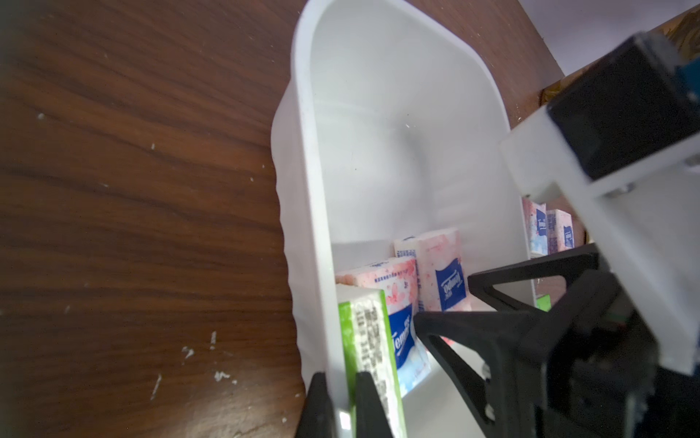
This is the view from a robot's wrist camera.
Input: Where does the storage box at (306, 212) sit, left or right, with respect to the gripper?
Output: left
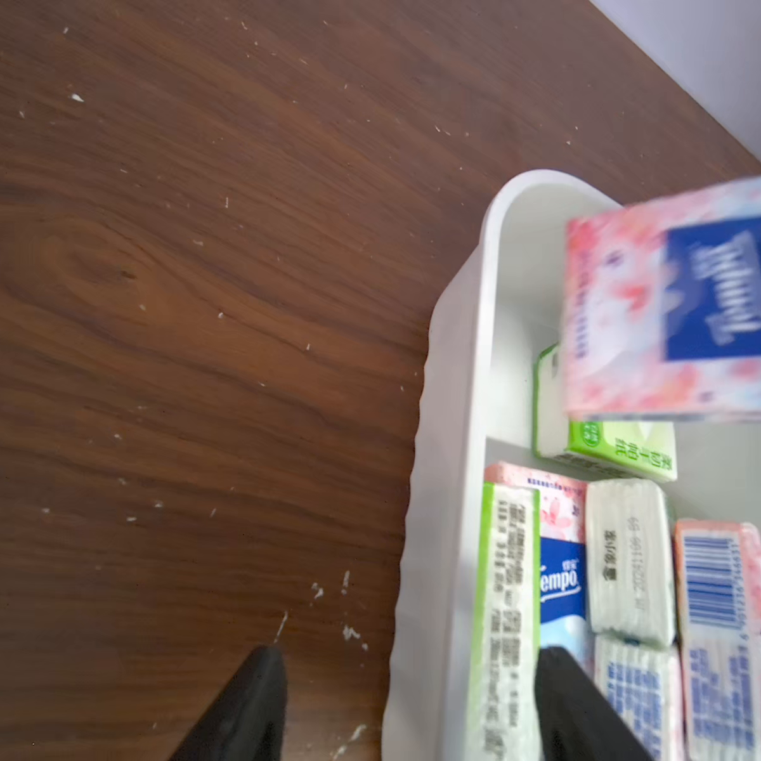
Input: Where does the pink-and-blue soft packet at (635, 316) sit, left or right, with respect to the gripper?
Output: right
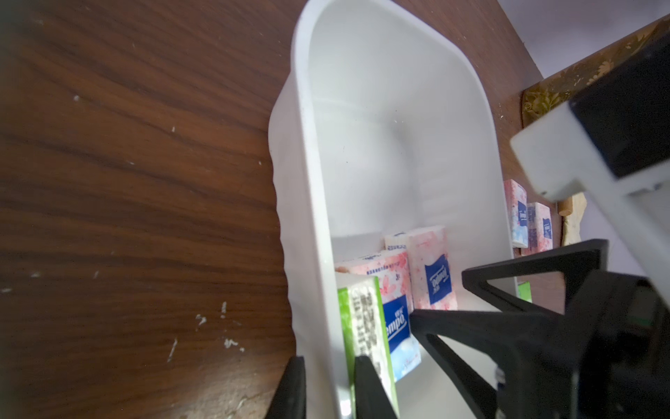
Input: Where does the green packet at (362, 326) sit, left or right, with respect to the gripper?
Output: right
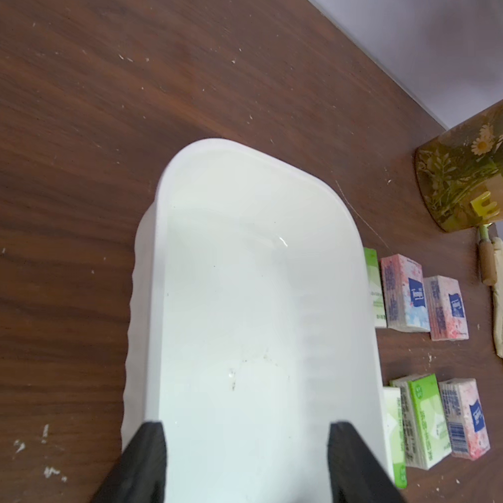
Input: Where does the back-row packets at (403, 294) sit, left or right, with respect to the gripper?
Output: right
